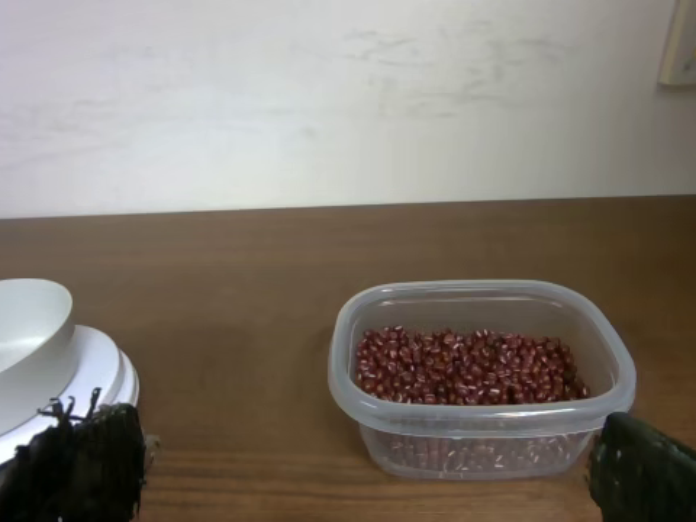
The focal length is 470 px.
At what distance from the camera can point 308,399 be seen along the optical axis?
0.33m

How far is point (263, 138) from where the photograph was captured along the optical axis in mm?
594

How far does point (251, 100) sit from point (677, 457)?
57.4 centimetres

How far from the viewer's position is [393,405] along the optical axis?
0.23m

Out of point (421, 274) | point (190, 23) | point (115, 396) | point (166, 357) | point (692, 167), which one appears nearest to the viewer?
point (115, 396)

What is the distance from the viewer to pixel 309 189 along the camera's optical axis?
24.53 inches

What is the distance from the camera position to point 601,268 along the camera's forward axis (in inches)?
17.88

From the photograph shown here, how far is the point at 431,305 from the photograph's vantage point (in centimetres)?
31.4

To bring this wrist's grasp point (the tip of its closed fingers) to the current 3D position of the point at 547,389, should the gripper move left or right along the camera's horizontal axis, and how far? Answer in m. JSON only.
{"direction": "right", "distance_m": 0.112}

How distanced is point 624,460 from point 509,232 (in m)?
0.47

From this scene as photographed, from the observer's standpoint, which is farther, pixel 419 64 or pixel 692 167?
pixel 692 167

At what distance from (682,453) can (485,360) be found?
22.0cm

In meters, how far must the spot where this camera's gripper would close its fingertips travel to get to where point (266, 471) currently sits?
0.22

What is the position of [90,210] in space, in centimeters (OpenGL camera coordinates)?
(-34.9, 6.8, -65.8)

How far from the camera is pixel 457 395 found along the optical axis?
0.26 meters

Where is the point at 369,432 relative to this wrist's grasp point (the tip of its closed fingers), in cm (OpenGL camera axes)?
(0.7, -5.9, -16.1)

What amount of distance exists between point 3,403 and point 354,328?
0.20m

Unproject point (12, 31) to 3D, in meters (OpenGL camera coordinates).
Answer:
(-0.380, 0.261, -0.551)

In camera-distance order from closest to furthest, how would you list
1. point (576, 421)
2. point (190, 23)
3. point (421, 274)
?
1. point (576, 421)
2. point (421, 274)
3. point (190, 23)

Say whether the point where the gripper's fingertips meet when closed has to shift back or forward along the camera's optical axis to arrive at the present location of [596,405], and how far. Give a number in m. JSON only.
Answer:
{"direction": "forward", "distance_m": 0.122}

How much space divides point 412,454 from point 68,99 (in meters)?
0.58

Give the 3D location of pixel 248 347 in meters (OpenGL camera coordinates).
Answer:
(-0.080, -0.070, -0.388)

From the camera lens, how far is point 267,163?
0.61 meters

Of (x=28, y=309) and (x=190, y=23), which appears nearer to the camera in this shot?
(x=28, y=309)

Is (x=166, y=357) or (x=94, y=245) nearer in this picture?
(x=166, y=357)

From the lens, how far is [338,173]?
1.999 feet

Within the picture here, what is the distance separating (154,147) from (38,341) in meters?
0.34
